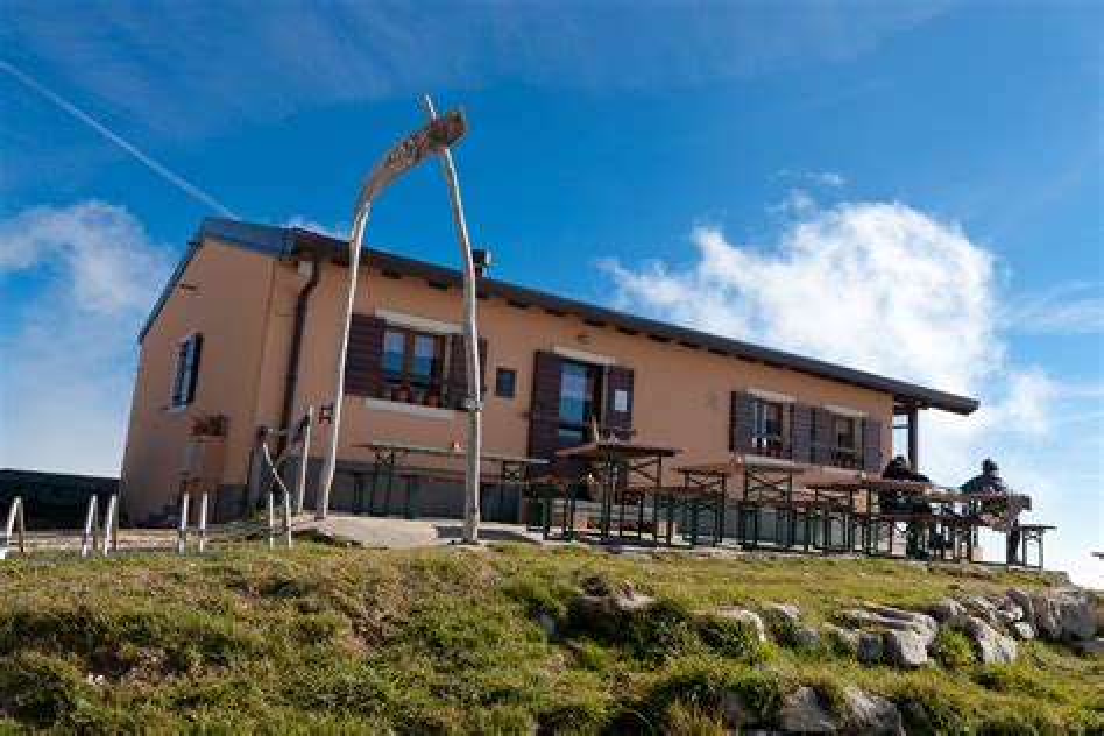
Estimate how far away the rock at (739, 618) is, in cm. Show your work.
Edge pixels: (715, 610), (766, 639)
Actual size ≈ 35.2 cm
Size in pixels = √((766 - 715)² + (639 - 610)²) = 59 px
Focal length ≈ 900 px
Depth = focal length × actual size / size in pixels = 900 × 35.2 / 59 = 536.9 cm
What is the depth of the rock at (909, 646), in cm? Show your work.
Edge pixels: (884, 648), (928, 648)
Actual size ≈ 28.6 cm
Size in pixels = 928 - 884 = 44 px
Depth = focal length × actual size / size in pixels = 900 × 28.6 / 44 = 585.0 cm
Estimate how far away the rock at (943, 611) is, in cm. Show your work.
Edge pixels: (925, 607), (965, 613)
Actual size ≈ 30.4 cm
Size in pixels = √((965 - 925)² + (613 - 607)²) = 40 px
Depth = focal length × actual size / size in pixels = 900 × 30.4 / 40 = 684.0 cm
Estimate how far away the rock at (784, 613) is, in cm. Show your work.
Edge pixels: (766, 604), (800, 622)
Actual size ≈ 24.0 cm
Size in pixels = √((800 - 766)² + (622 - 604)²) = 38 px
Depth = focal length × actual size / size in pixels = 900 × 24.0 / 38 = 568.4 cm
